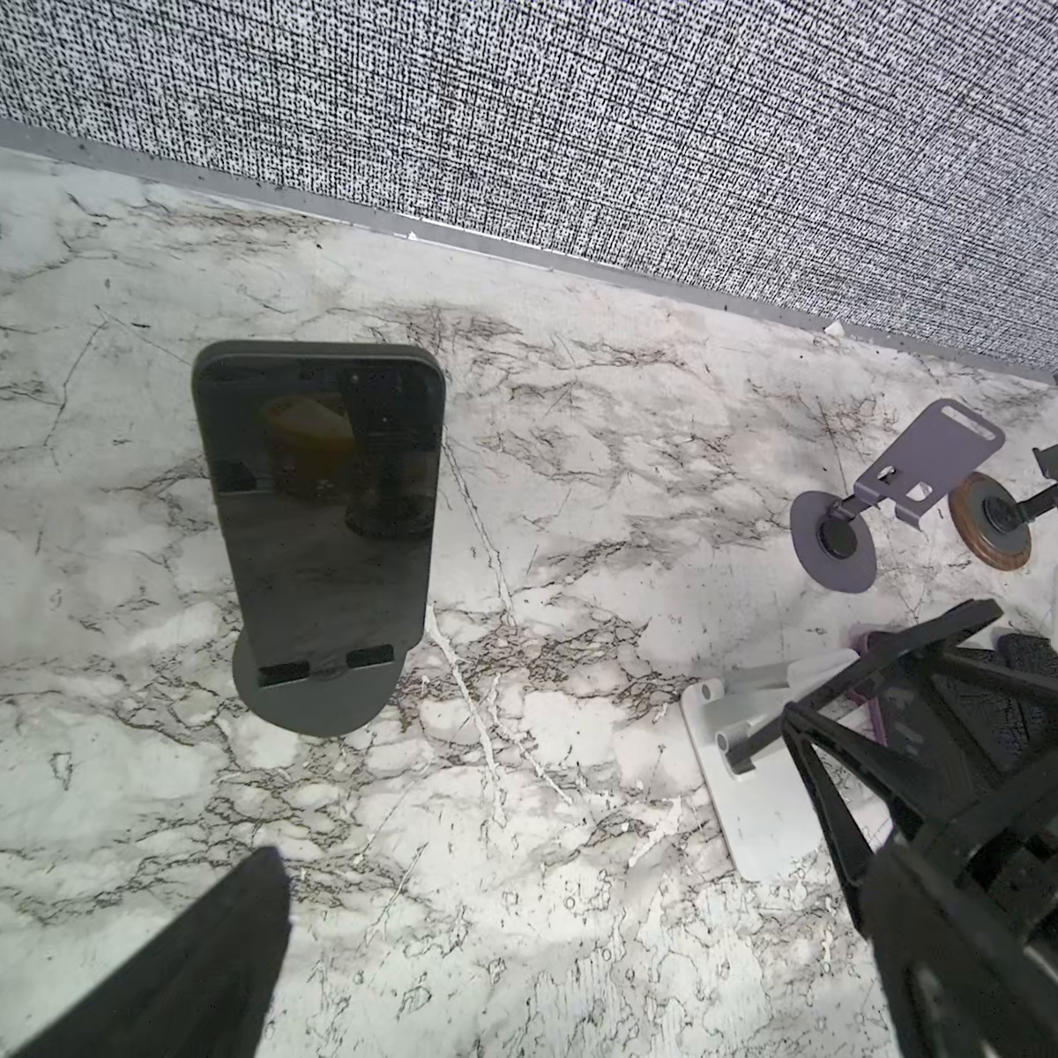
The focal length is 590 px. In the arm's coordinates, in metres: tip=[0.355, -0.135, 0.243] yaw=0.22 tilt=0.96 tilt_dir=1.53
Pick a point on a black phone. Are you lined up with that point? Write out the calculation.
Black phone: pixel (317, 416)
Where the gripper would land if lowered straight down: (404, 858)
Gap right in the picture ≈ -0.058 m
Gap up in the picture ≈ 0.116 m
Picture right, in the arm's axes = (cos(yaw), sin(yaw)) = (cos(0.22), sin(0.22)) = (0.976, 0.218)
Picture up, in the arm's axes = (-sin(yaw), cos(yaw)) = (-0.218, 0.976)
Move = gap right × picture right + gap up × picture up = -0.058 × (0.976, 0.218) + 0.116 × (-0.218, 0.976) = (-0.082, 0.101) m
Target = tip + move = (0.355, -0.135) + (-0.082, 0.101) = (0.273, -0.034) m
Length of the move = √((-0.082)² + 0.101²) = 0.130 m
Lined up (within 0.02 m)? 0.130 ≥ 0.02, so no
